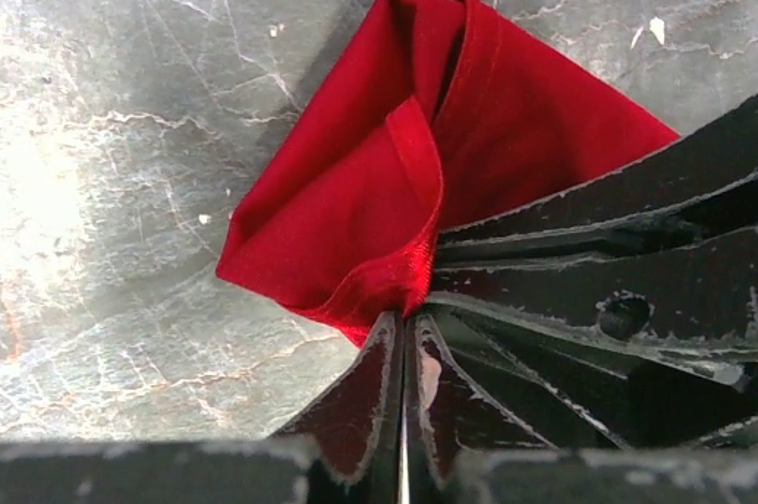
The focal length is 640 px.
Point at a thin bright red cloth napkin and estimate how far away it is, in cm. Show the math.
Pixel: (456, 123)
Edges: (349, 338), (541, 43)
Size in pixels = √((541 - 349)² + (338 - 43)²) = 352 px
Actual size ≈ 8.6 cm
Depth = focal length × actual size / size in pixels = 640 × 8.6 / 352 = 15.6 cm
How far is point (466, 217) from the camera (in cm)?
16.4
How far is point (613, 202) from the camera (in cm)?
11.8
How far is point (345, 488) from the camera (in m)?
0.041
